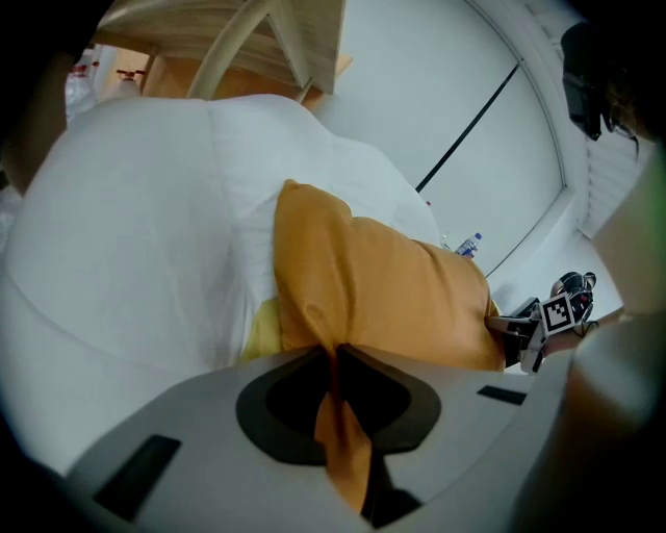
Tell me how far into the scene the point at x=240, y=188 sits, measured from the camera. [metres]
0.145
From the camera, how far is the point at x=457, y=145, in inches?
32.2
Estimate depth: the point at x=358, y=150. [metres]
0.316
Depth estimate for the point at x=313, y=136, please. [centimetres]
22.9
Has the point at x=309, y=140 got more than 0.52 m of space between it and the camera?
nope
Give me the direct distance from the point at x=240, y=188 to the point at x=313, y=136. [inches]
7.1
